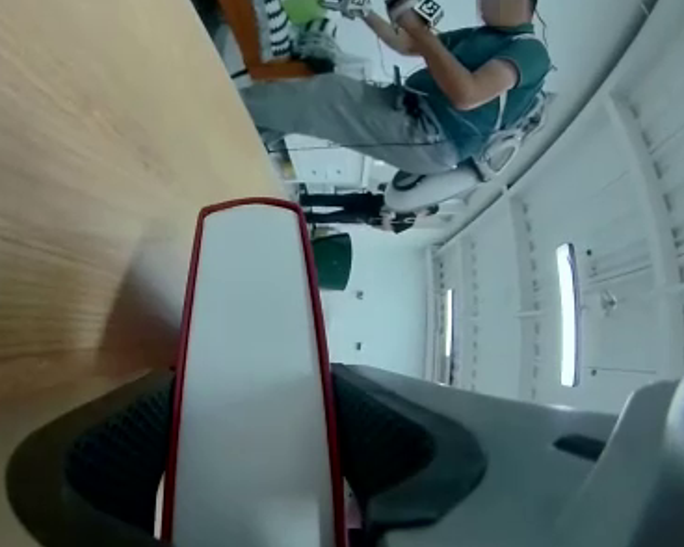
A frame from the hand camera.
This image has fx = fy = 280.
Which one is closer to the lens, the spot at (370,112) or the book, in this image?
the book
